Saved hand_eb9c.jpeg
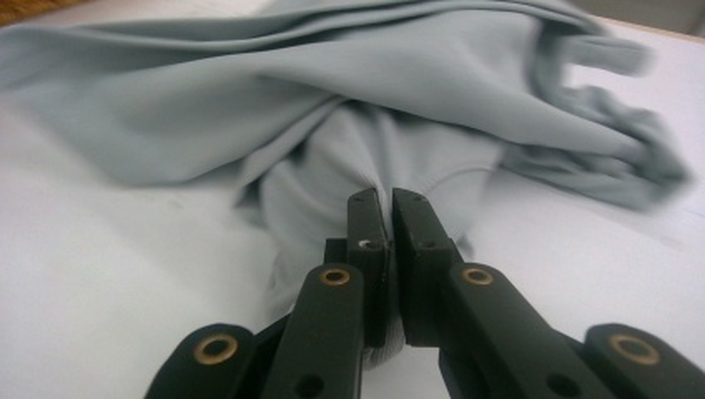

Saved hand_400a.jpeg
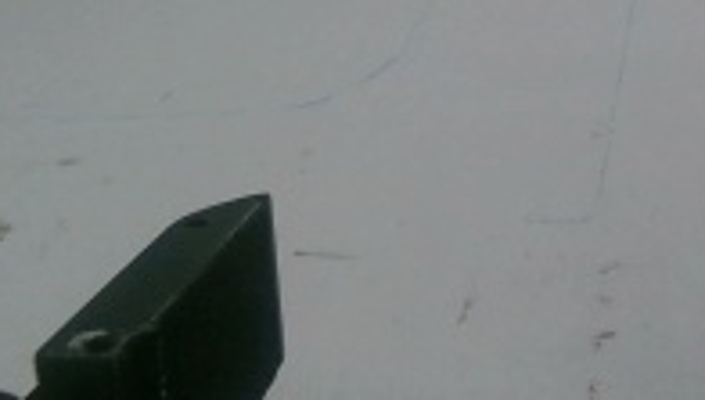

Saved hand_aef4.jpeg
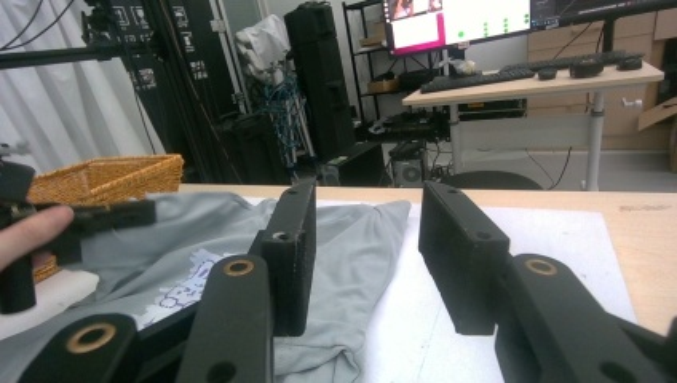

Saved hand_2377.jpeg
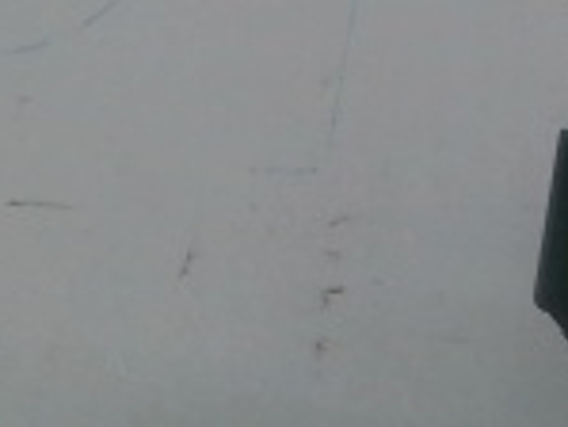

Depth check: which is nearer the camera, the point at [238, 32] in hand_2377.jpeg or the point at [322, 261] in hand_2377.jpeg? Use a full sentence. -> Of the point at [238, 32] in hand_2377.jpeg and the point at [322, 261] in hand_2377.jpeg, the shallower in depth is the point at [322, 261] in hand_2377.jpeg.
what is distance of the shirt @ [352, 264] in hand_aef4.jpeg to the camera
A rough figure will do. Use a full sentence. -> From the lens, the shirt @ [352, 264] in hand_aef4.jpeg is about 32 centimetres away.
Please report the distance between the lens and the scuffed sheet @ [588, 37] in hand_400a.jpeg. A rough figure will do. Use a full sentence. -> Along the camera's viewing axis, the scuffed sheet @ [588, 37] in hand_400a.jpeg is 23 centimetres out.
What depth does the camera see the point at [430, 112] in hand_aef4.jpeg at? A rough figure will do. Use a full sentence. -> The point at [430, 112] in hand_aef4.jpeg has a depth from the camera of 312 centimetres.
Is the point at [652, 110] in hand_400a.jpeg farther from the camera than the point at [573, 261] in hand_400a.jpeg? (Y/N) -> Y.
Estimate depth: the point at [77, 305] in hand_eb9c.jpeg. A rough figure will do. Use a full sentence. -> Seen from the camera, the point at [77, 305] in hand_eb9c.jpeg lies at a depth of 13 centimetres.
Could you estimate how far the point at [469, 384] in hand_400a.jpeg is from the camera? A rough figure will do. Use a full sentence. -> Along the camera's viewing axis, the point at [469, 384] in hand_400a.jpeg is 14 centimetres out.
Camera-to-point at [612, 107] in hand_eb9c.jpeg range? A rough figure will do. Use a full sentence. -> From where the picture was taken, the point at [612, 107] in hand_eb9c.jpeg is about 18 centimetres away.
